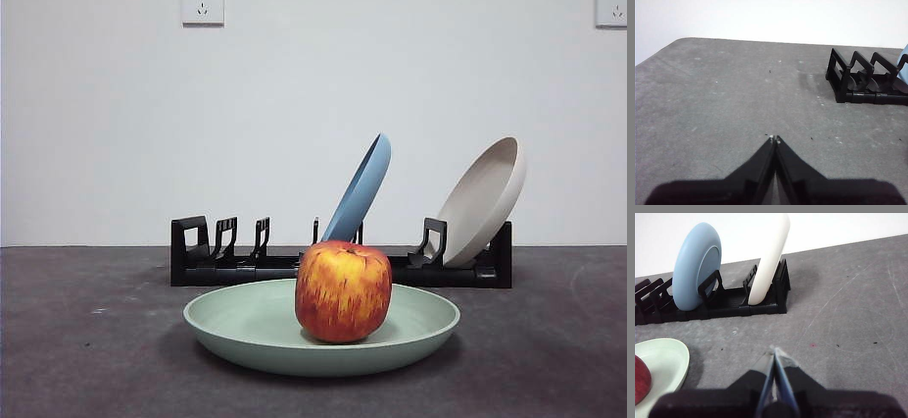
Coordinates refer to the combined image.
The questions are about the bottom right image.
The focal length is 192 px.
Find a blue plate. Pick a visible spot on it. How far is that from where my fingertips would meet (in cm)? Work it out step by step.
Where the fingertips would meet: at (774, 351), depth ≈ 13.4 cm
Blue plate: at (695, 272), depth ≈ 36.6 cm
Ahead = object depth − fingertip depth = 36.6 − 13.4 = 23.2 cm
Right of the fingertips ≈ -15.1 cm
Down from the fingertips ≈ -10.5 cm
Total distance = √(ahead² + right² + down²) = √(23.2² + (-15.1)² + (-10.5)²) = 29.6 cm
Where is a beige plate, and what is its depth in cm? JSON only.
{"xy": [769, 260], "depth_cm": 31.3}
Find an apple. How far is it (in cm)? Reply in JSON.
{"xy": [640, 381], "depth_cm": 25.7}
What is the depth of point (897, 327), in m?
0.299
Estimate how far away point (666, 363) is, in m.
0.340
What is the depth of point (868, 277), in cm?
45.6
